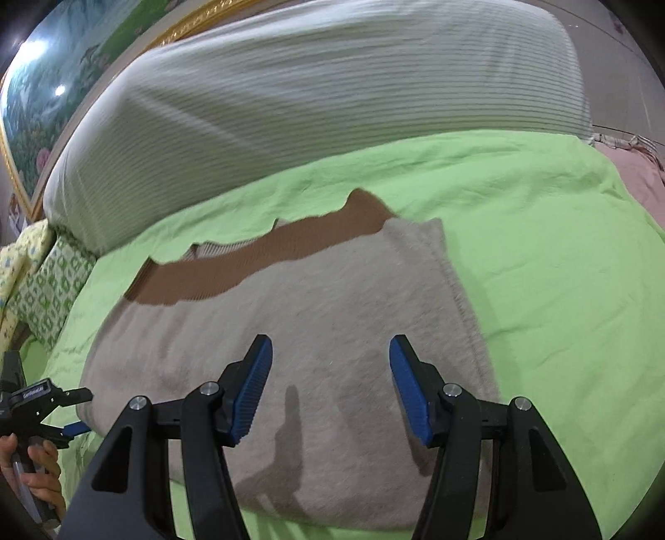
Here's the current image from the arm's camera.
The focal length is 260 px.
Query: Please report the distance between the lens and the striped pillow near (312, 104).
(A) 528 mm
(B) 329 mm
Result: (B)
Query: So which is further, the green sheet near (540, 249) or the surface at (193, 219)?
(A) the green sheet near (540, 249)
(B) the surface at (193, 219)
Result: (B)
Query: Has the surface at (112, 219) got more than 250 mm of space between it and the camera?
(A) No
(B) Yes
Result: (B)
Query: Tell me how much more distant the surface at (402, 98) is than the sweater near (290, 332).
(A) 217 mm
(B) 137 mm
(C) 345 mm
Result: (B)
